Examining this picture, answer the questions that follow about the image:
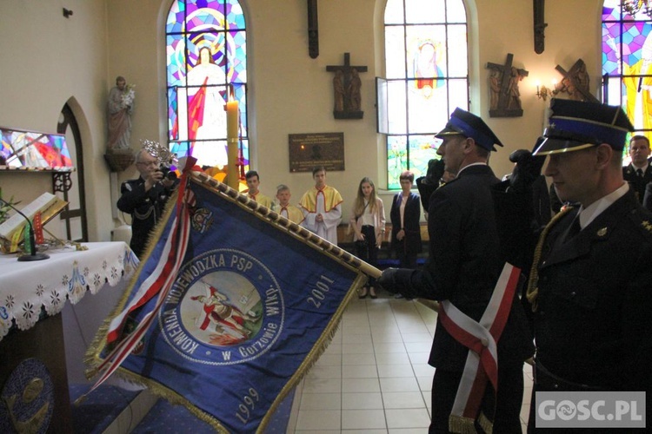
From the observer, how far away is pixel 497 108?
7316mm

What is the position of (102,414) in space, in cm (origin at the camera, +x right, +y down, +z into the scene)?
(-110, 97, 260)

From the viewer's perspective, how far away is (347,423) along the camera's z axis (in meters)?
3.00

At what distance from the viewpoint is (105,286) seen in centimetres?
315

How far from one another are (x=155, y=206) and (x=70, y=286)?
104 centimetres

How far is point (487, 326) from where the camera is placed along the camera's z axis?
1794mm

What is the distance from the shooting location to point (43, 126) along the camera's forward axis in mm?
5648

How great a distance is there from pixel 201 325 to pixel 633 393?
138 centimetres

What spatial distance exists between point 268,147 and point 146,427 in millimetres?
4995

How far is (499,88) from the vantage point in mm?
7285

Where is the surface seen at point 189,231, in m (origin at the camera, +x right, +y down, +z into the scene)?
(-0.52, 0.05, 2.02)

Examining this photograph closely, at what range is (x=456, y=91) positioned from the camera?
25.4 ft

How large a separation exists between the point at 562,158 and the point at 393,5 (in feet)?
22.7

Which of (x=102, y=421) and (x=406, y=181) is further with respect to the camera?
(x=406, y=181)

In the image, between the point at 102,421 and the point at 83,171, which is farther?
the point at 83,171

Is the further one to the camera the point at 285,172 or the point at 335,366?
the point at 285,172

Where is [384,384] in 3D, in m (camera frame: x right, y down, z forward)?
(0.40, 1.13, 3.58)

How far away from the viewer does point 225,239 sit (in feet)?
6.59

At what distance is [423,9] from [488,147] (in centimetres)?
639

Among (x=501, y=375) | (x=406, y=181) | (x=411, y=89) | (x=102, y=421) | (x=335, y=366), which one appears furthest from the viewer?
(x=411, y=89)

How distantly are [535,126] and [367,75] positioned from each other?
8.02 feet

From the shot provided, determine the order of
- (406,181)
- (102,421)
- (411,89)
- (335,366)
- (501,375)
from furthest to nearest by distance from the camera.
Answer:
(411,89) → (406,181) → (335,366) → (102,421) → (501,375)

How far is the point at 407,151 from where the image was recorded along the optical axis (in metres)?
7.72
